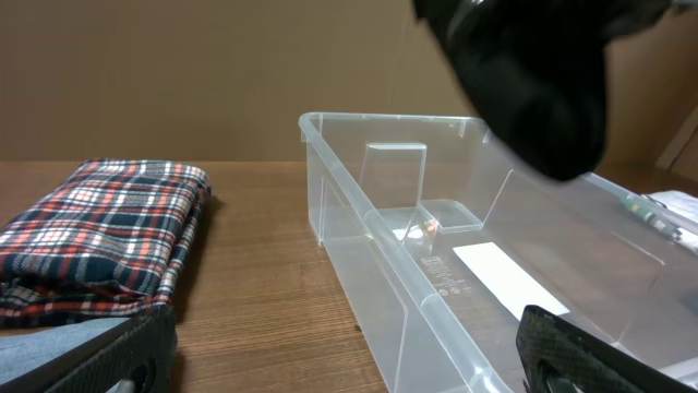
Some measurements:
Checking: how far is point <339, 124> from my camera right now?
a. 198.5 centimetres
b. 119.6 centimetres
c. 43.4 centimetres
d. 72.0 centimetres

c

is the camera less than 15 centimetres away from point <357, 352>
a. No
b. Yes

a

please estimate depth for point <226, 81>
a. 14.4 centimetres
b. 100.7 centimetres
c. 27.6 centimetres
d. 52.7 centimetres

d

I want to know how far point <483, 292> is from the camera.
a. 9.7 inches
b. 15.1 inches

b

